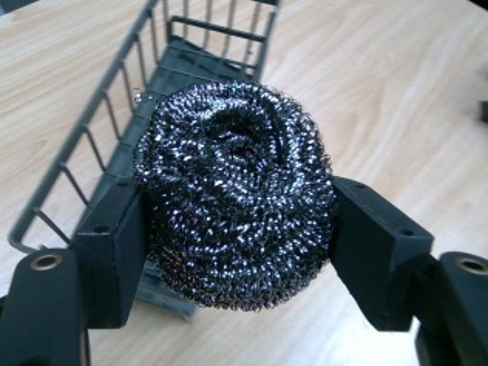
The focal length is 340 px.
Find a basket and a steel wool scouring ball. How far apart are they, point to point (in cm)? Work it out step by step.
Basket: pixel (175, 59), depth: about 29.1 cm
Steel wool scouring ball: pixel (232, 164), depth: about 8.5 cm
Gap across the image: about 10.6 cm
Depth gap = 29.1 - 8.5 = 20.6 cm
Straight-line distance = sqrt(gap across the image^2 + depth gap^2) = sqrt(10.6^2 + 20.6^2) = 23.2 cm
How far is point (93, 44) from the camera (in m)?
0.353
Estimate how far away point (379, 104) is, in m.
0.341
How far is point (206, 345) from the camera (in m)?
0.230
